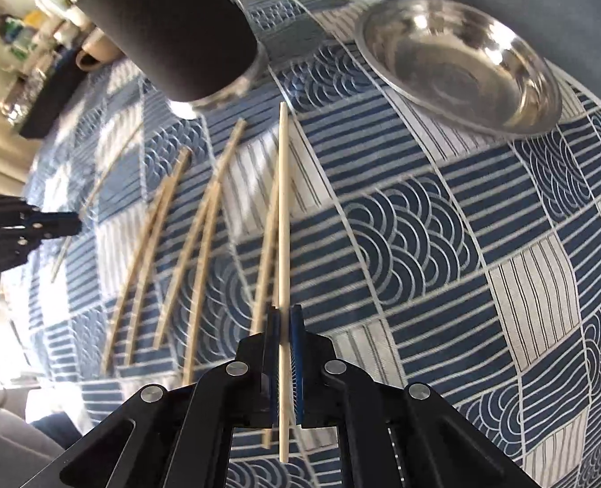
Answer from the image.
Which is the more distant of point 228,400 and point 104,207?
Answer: point 104,207
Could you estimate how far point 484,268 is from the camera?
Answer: around 14cm
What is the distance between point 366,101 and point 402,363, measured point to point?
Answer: around 18cm
